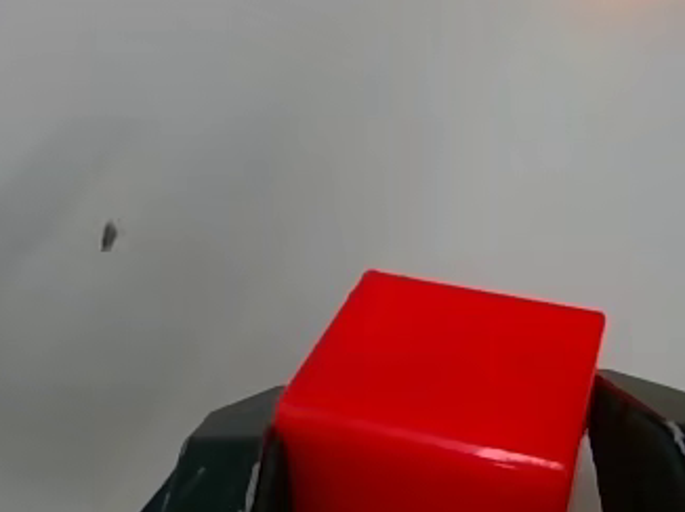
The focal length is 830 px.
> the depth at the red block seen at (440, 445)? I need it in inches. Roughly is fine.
From the viewpoint of this photo, the red block seen at (440, 445) is 3 inches away.
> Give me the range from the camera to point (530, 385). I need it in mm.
Relative to the camera, point (530, 385) sits at a depth of 83 millimeters.
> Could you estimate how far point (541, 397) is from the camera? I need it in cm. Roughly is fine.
From the viewpoint of this photo, point (541, 397) is 8 centimeters away.
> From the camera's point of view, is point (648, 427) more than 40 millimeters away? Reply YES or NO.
YES
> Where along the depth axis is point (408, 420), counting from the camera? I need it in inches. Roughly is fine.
From where the picture was taken, point (408, 420) is about 3 inches away.
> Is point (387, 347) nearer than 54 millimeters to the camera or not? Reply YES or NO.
NO
